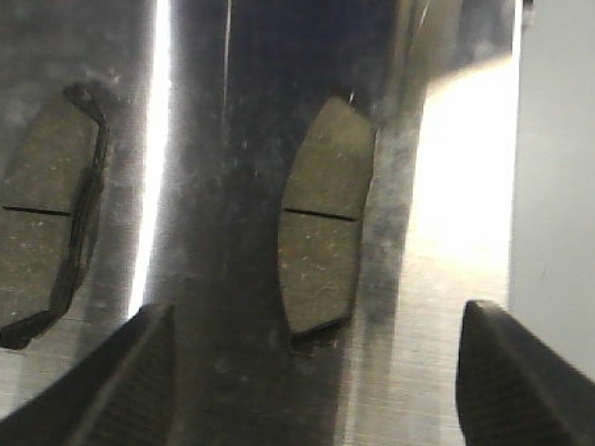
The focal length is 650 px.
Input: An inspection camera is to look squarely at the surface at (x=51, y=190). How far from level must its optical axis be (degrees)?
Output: 86°
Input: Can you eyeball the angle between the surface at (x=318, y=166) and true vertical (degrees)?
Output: 87°
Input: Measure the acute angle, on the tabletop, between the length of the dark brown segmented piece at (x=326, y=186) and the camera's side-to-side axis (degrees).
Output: 81°
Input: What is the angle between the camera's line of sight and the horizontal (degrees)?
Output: 77°
